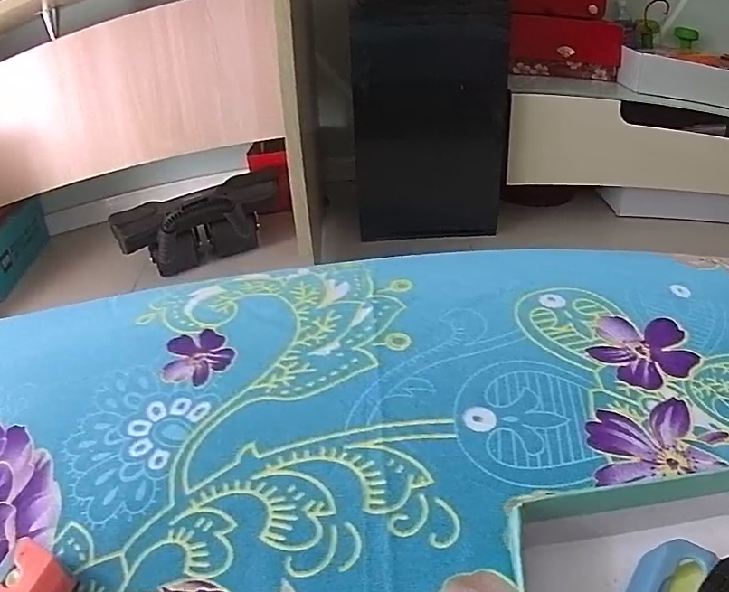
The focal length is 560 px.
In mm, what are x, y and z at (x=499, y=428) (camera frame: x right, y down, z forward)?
(62, 61, 245)

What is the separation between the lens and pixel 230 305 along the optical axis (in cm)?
33.5

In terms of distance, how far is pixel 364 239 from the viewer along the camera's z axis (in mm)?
1295

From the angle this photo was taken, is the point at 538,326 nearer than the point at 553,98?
Yes

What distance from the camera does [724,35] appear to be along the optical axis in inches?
52.39

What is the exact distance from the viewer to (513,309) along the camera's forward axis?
311 mm

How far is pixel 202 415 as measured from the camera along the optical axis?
267 millimetres

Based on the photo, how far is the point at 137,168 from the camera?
4.934 feet

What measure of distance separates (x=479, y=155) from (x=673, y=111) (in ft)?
1.669

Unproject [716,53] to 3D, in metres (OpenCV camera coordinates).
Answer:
(1.017, -0.830, 1.360)

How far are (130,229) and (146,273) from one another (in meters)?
0.129

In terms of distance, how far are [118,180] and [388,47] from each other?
2.949 feet

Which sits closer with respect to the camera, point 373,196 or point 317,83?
point 373,196

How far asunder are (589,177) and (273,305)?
1127mm

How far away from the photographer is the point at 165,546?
8.26 inches

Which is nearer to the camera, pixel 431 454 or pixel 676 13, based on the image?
pixel 431 454

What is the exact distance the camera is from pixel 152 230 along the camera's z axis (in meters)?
1.174

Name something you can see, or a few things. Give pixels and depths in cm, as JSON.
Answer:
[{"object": "flowered blue tablecloth", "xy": [340, 430], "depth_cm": 25.2}]
